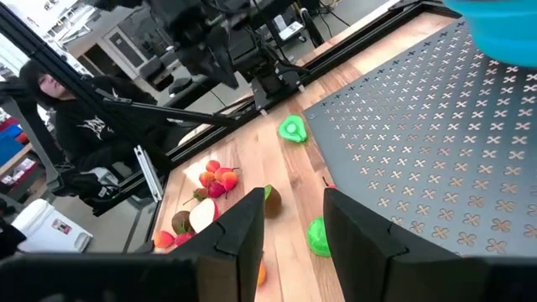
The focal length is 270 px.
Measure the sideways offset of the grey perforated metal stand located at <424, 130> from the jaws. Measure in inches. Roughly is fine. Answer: right 4 inches
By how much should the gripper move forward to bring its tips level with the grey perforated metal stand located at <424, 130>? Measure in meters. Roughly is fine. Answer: 0.09 meters
